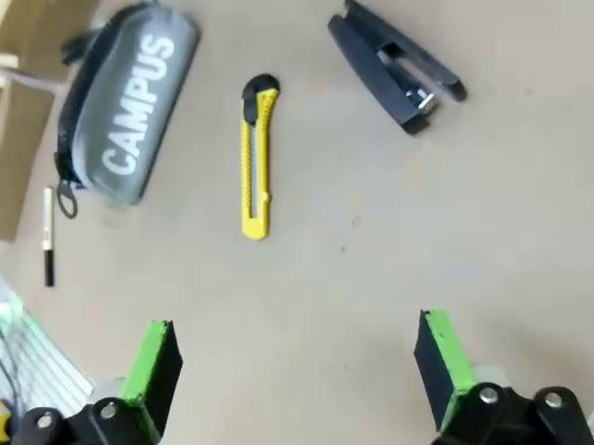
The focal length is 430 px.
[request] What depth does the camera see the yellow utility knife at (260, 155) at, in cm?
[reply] I'd estimate 36.0 centimetres.
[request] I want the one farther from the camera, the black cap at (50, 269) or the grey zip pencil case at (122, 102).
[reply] That's the black cap.
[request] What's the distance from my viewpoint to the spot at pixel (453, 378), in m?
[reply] It's about 0.108 metres away.
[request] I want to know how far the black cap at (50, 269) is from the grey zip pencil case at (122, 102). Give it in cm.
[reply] It comes to 25.4 centimetres.
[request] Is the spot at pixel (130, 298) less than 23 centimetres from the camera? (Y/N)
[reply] N
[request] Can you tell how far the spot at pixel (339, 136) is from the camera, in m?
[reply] The camera is 0.337 metres from the spot at pixel (339, 136).
